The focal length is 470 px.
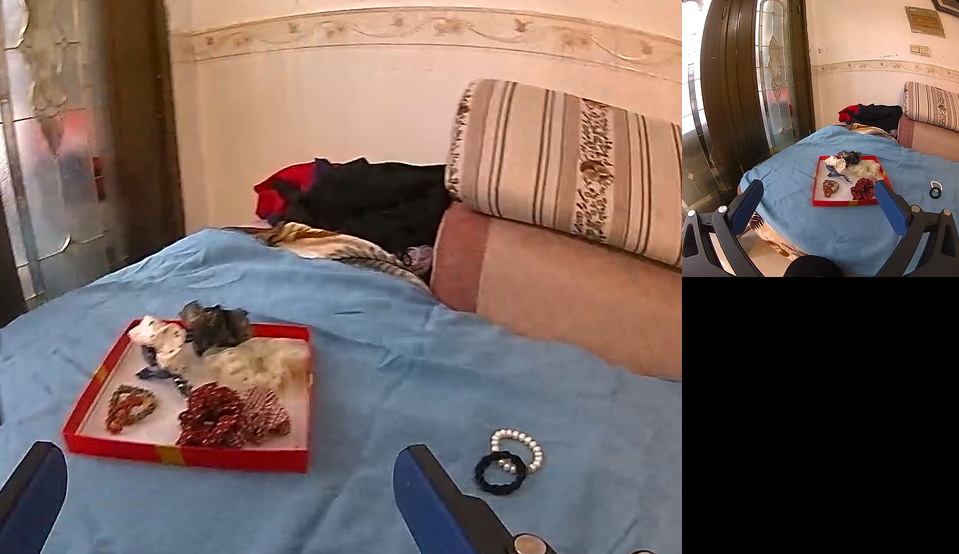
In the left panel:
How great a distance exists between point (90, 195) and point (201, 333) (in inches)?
31.22

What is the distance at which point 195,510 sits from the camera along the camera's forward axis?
36.7 centimetres

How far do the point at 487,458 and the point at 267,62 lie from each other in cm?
113.9

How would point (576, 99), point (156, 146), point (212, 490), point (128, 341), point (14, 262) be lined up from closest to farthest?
point (212, 490) < point (128, 341) < point (576, 99) < point (14, 262) < point (156, 146)

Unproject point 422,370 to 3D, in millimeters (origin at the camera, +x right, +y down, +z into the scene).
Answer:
(114, 124, 620)

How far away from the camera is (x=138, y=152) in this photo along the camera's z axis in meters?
1.221

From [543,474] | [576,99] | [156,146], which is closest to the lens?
[543,474]

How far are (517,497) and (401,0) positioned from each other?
1.044 metres

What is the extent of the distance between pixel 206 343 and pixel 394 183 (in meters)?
0.593

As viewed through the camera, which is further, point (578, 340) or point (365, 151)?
point (365, 151)

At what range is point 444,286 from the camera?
0.865 metres

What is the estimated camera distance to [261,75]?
48.21 inches

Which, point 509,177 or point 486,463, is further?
point 509,177

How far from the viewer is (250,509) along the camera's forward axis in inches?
14.91

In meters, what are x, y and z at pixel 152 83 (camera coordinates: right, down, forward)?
(-0.522, -0.588, 1.208)

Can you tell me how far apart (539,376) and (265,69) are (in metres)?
1.047

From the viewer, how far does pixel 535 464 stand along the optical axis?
1.514ft

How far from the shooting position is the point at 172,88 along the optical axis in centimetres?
125.3

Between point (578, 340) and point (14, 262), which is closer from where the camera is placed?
point (578, 340)

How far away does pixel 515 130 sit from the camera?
0.769m

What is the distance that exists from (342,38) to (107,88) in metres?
0.641

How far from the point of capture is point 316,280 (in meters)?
0.841

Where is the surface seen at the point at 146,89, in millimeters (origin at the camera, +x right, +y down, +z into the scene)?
(-536, -563, 1197)
